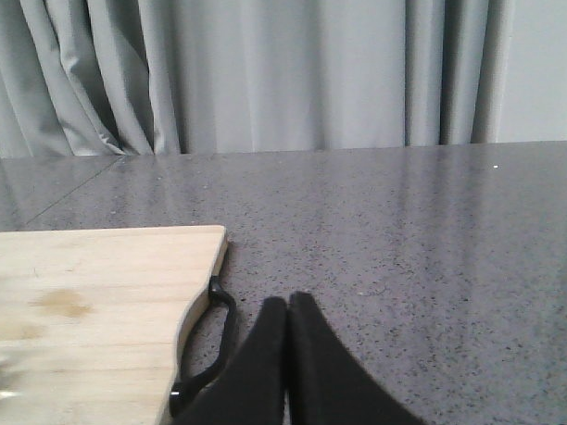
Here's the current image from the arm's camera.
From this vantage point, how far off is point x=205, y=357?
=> Approx. 259 mm.
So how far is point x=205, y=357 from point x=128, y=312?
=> Approx. 55 mm.
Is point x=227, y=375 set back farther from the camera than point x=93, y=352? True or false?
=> False.
